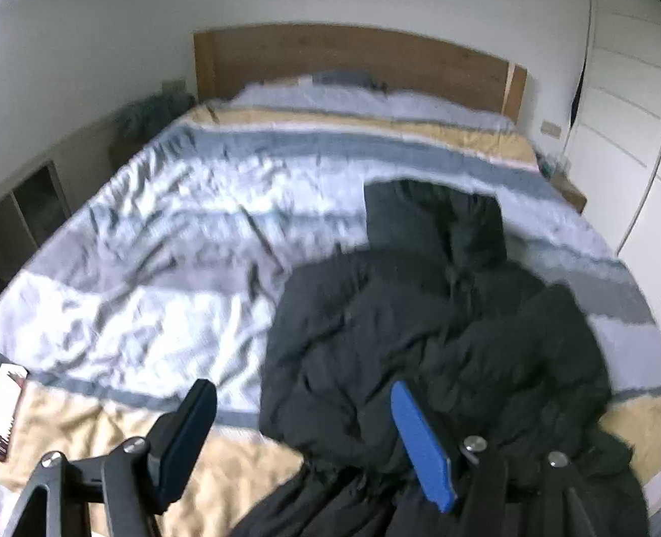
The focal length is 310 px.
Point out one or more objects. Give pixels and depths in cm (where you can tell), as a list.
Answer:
- nightstand (566, 188)
- small booklet (4, 410)
- large black puffer coat (435, 345): 29.8 cm
- striped bed (148, 284): 47.0 cm
- wooden headboard (360, 63): 141.1 cm

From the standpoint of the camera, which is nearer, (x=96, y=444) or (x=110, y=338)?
(x=96, y=444)

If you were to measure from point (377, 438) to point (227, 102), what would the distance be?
5.254ft

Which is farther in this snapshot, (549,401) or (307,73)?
(307,73)

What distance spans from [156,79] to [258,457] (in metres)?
2.095

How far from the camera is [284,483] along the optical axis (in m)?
0.247

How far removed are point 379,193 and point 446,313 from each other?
1.116ft

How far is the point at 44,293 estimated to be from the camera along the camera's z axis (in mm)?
410

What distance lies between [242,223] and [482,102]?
1618 millimetres

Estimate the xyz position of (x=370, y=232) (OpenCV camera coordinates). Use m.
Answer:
(0.074, -0.067, 0.571)

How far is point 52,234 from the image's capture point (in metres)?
1.108

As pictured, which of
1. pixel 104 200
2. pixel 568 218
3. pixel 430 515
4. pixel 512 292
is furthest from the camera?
pixel 568 218

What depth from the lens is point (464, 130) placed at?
1.277 m

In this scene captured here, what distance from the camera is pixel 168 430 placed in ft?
0.232

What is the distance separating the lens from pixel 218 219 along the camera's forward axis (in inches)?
25.01

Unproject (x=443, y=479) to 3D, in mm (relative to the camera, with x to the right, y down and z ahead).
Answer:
(30, 52, 62)

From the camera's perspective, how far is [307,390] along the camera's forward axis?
11.82 inches

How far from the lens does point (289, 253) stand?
56.5 cm
